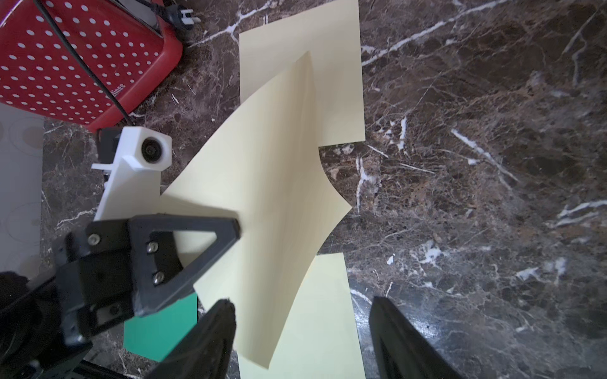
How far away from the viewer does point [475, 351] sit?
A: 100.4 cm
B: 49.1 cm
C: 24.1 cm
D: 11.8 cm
C
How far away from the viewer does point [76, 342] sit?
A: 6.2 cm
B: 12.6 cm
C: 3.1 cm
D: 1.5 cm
B
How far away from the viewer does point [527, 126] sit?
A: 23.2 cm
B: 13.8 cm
A
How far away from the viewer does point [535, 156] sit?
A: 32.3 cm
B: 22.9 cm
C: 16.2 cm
B
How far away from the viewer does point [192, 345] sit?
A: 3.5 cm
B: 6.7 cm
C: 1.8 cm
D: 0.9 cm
B
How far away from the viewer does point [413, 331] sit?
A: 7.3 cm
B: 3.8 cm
A
